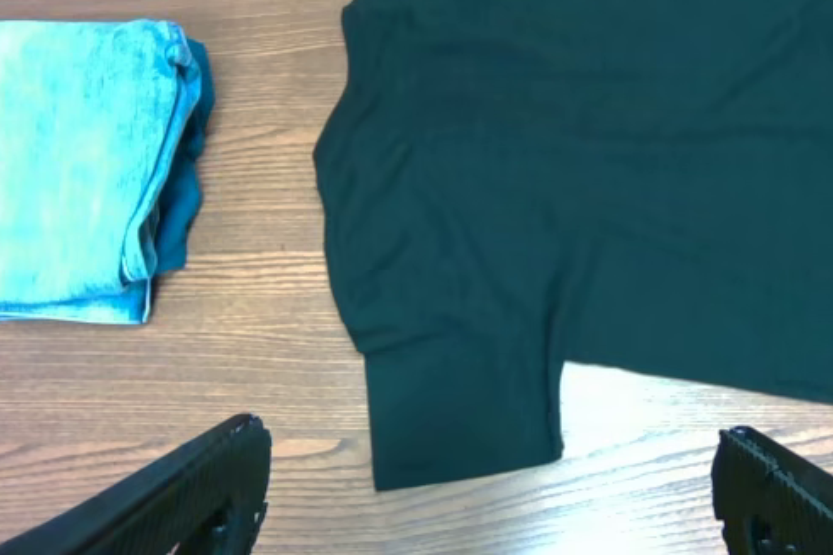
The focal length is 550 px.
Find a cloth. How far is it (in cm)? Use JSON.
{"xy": [80, 95], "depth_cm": 43.4}
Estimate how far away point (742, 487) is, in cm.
8.5
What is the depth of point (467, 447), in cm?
45.4
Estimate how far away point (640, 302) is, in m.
0.480
